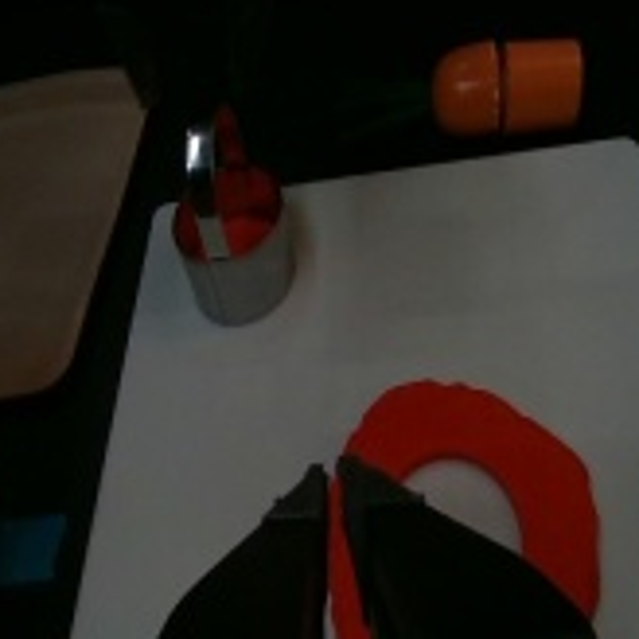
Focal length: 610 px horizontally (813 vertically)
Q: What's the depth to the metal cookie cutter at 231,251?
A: ~29.6 cm
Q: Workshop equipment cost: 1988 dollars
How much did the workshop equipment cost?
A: 1988 dollars
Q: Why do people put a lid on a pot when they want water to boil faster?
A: The lid traps heat and steam, so less energy escapes and the water heats up sooner.
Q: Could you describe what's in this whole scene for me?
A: A pale board lies on a dark surface, with a flat red sheet that has a round hole in it and a metal ring-shaped tool with a handle and red material inside. An orange rounded object sits beyond the board, part of a tan board shows at the left, and a small blue patch is at the lower left. Dark gripper fingers reach in from the bottom.
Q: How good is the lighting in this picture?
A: Very dim and underexposed
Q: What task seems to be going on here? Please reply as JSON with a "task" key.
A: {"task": "cutting a round shape out of a flat red dough-like sheet"}
